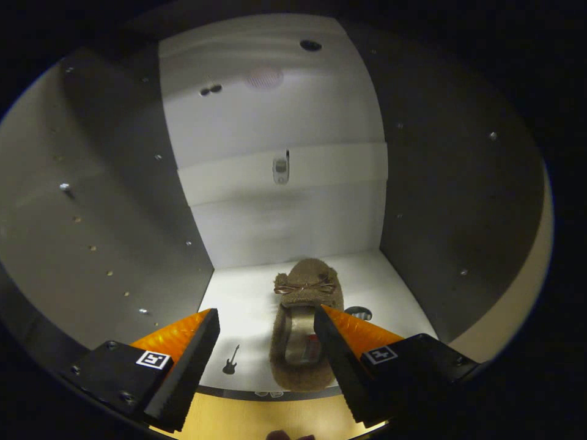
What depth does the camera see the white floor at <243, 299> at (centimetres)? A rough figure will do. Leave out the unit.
31
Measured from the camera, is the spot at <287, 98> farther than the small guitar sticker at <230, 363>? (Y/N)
Y
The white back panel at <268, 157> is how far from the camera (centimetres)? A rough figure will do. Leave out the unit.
29
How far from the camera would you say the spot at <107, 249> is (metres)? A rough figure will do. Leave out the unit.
0.12
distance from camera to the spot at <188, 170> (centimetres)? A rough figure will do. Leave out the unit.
29
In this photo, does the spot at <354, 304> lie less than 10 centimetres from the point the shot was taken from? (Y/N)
N
